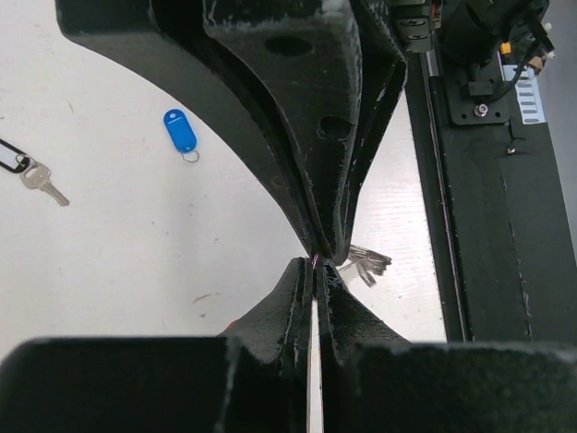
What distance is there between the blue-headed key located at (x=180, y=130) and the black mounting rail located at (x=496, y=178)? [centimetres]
33.5 cm.
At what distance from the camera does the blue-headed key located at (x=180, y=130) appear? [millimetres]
409 mm.
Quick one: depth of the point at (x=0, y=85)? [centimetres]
41.9 cm.
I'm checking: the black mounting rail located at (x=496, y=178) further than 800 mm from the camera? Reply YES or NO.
NO.
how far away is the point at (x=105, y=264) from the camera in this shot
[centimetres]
39.0 cm.
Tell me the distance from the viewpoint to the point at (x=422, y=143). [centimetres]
42.9 cm.
